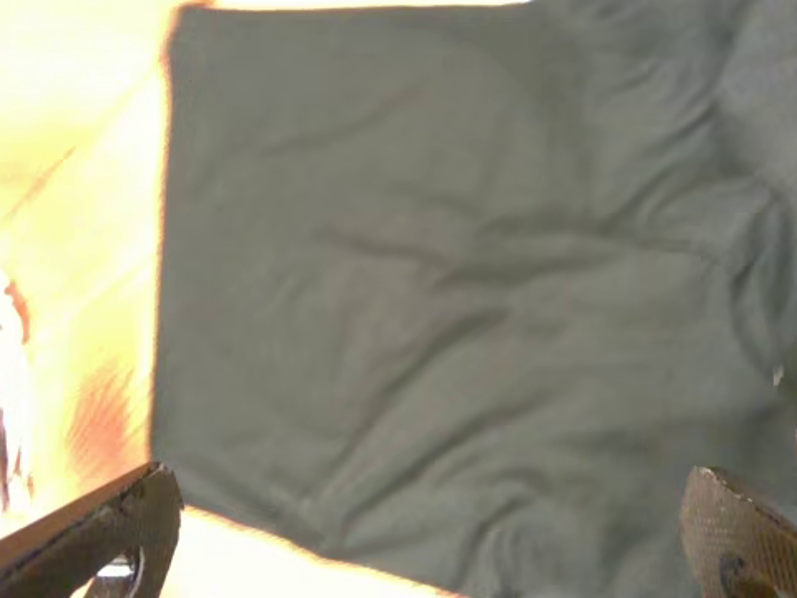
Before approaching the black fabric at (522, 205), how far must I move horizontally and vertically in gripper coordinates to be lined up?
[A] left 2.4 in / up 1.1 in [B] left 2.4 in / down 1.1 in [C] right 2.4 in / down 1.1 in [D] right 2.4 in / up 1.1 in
[C]
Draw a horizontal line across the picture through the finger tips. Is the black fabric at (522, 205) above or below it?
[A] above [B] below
[A]
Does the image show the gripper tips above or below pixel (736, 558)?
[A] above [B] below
[A]
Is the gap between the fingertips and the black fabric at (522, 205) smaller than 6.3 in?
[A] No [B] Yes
[A]
